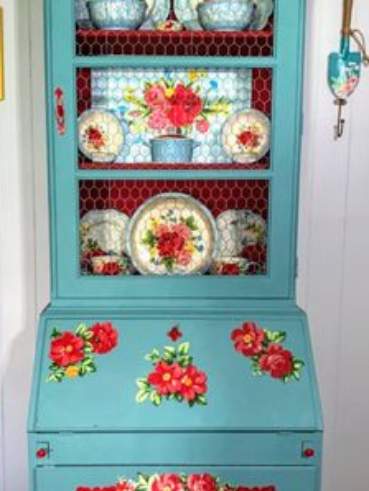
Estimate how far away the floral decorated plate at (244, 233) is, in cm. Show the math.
Endpoints: (216, 232), (266, 232)
Physical span ≈ 13.8 cm
Span in the image = 266 - 216 = 50 px
Focal length ≈ 740 px
Depth = focal length * physical span / span in the image = 740 * 13.8 / 50 = 204.2 cm
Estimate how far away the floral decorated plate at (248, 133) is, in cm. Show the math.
Endpoints: (246, 109), (246, 164)
Physical span ≈ 15.0 cm
Span in the image = 164 - 109 = 55 px
Depth = focal length * physical span / span in the image = 740 * 15.0 / 55 = 201.8 cm
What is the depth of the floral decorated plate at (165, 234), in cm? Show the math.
Endpoints: (126, 234), (217, 234)
Physical span ≈ 24.7 cm
Span in the image = 217 - 126 = 91 px
Depth = focal length * physical span / span in the image = 740 * 24.7 / 91 = 200.9 cm
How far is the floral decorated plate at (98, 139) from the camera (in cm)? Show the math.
Endpoints: (100, 108), (100, 163)
Physical span ≈ 14.7 cm
Span in the image = 163 - 108 = 55 px
Depth = focal length * physical span / span in the image = 740 * 14.7 / 55 = 197.8 cm
